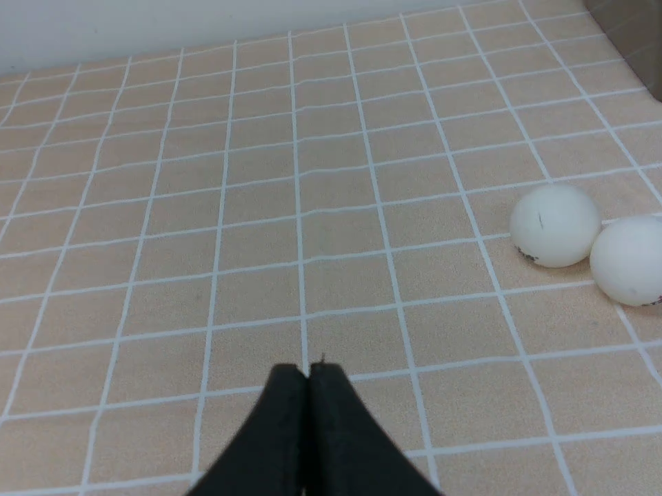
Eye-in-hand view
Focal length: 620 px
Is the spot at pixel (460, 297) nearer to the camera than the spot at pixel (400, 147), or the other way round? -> the spot at pixel (460, 297)
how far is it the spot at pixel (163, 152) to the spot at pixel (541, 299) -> 26.7 cm
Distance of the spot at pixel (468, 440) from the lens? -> 24.9 cm
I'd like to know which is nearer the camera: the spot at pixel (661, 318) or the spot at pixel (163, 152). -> the spot at pixel (661, 318)
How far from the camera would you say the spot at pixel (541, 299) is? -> 29.7 cm
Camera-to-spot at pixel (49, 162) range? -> 43.6 cm
